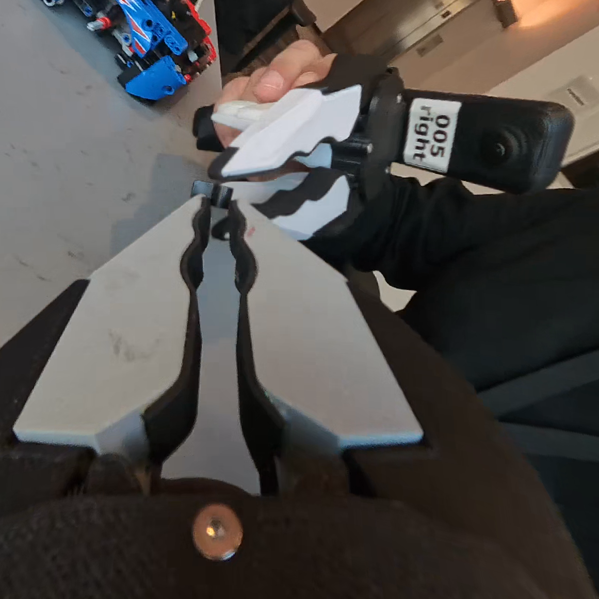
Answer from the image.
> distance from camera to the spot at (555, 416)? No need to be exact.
32 centimeters
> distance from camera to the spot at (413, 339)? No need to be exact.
9 centimeters
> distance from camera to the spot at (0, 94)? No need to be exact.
18 centimeters
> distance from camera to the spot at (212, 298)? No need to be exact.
27 centimeters
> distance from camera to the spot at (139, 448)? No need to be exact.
7 centimeters
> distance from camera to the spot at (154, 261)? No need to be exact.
10 centimeters
